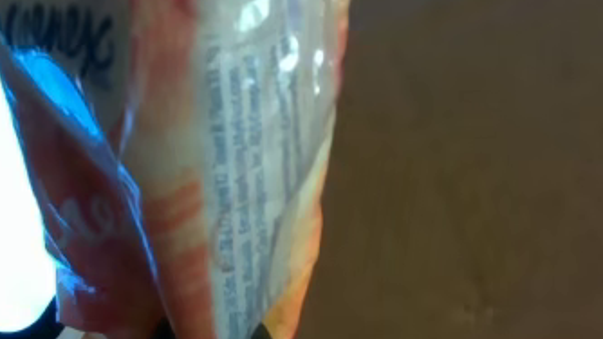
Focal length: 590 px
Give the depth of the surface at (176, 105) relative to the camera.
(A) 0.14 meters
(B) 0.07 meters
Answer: B
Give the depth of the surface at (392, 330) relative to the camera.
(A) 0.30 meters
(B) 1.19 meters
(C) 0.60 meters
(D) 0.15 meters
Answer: A
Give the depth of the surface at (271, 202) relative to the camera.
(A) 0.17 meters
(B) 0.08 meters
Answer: B
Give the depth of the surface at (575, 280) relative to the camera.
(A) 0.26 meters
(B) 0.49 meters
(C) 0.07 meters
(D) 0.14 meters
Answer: A
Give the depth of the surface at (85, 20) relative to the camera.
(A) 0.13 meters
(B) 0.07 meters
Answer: B
